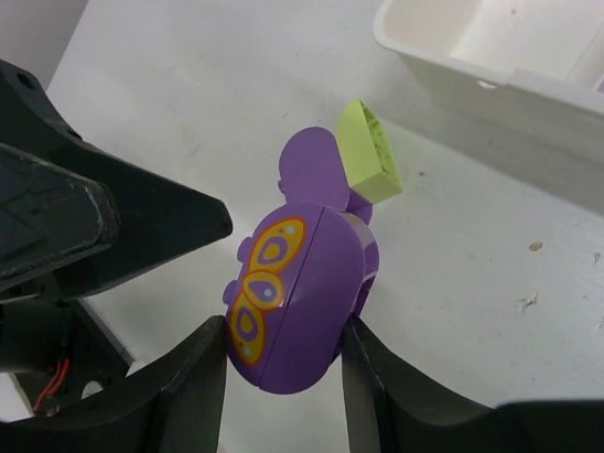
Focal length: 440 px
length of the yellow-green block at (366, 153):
5 centimetres.
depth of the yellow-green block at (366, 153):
22 centimetres.
